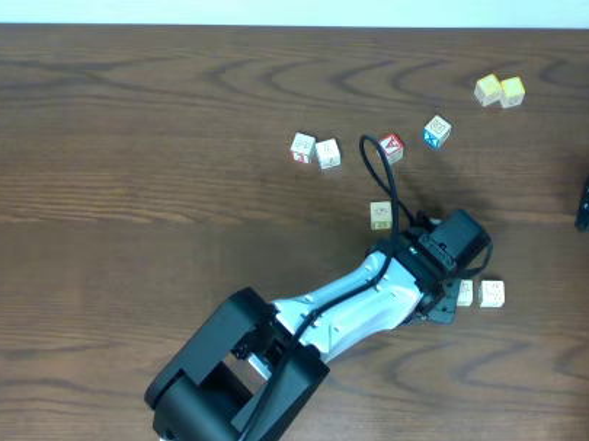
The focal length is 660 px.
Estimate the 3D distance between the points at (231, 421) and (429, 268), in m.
0.265
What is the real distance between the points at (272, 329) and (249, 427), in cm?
7.3
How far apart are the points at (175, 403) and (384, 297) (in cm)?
19.9
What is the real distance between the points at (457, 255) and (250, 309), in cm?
29.4
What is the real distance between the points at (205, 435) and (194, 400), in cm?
2.7
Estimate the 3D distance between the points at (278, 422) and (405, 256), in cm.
23.8
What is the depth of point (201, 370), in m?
0.483
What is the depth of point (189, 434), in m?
0.484
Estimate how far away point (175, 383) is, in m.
0.490
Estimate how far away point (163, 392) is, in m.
0.495
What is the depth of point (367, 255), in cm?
67.7
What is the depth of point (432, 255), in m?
0.709
